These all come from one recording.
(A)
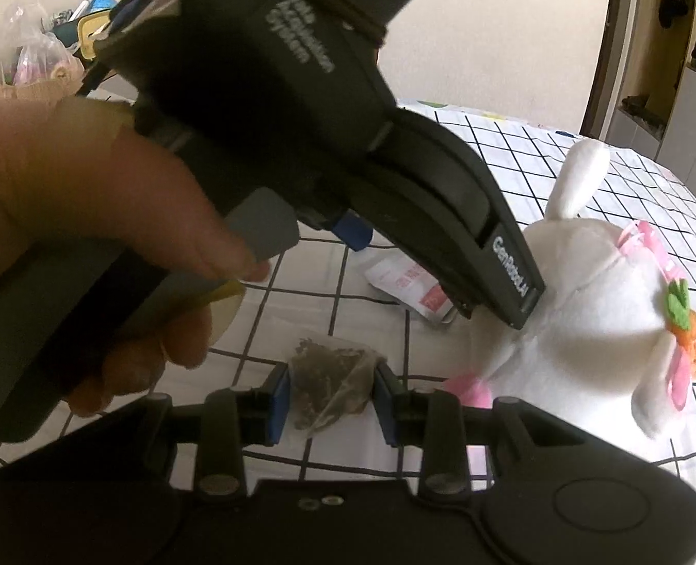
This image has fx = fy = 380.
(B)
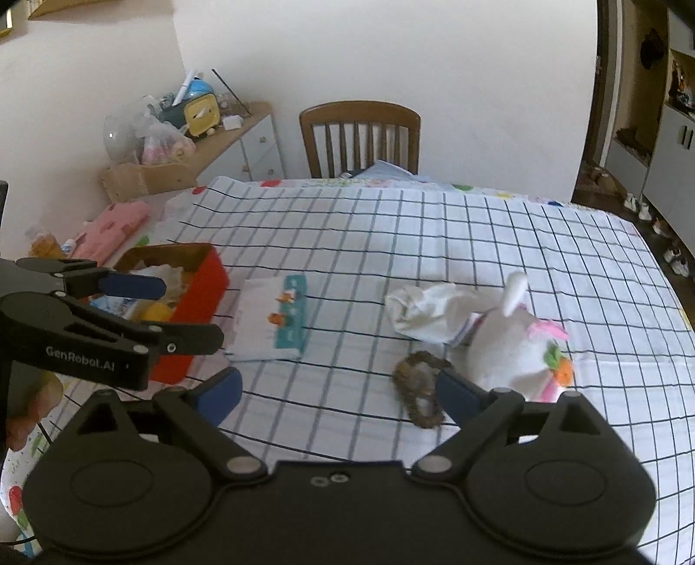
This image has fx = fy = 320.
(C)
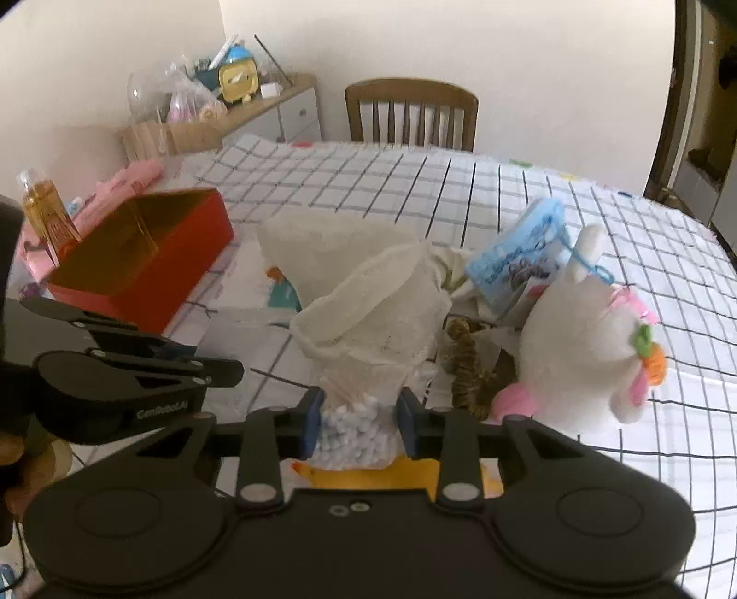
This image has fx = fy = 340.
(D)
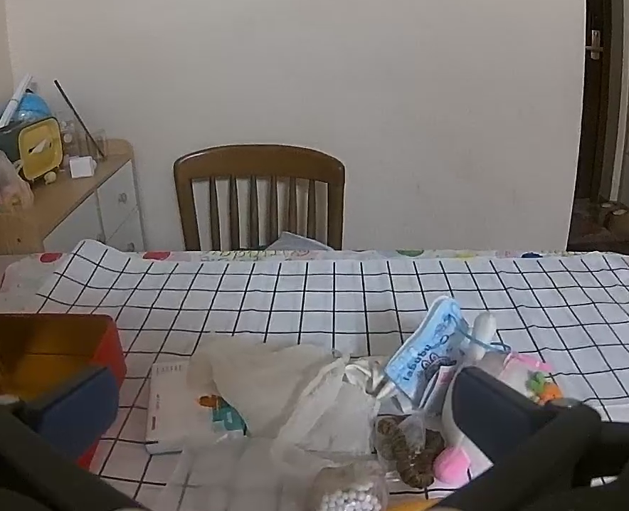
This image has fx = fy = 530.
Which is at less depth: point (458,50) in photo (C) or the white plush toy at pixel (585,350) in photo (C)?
the white plush toy at pixel (585,350) in photo (C)
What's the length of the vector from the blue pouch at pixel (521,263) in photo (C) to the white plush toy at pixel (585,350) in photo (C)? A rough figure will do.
9 centimeters
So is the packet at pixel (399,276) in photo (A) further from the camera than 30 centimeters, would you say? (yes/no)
no
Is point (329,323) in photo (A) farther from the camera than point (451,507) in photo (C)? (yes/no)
yes
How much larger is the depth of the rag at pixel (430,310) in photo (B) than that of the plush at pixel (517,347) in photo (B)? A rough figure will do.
11 centimeters
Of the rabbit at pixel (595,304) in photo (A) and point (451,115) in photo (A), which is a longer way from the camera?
point (451,115) in photo (A)
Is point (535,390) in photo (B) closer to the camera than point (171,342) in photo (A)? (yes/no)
no
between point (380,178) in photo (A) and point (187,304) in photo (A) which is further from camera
point (187,304) in photo (A)
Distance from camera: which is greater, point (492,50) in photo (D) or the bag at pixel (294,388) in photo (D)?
point (492,50) in photo (D)
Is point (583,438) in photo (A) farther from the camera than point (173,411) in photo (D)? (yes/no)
no
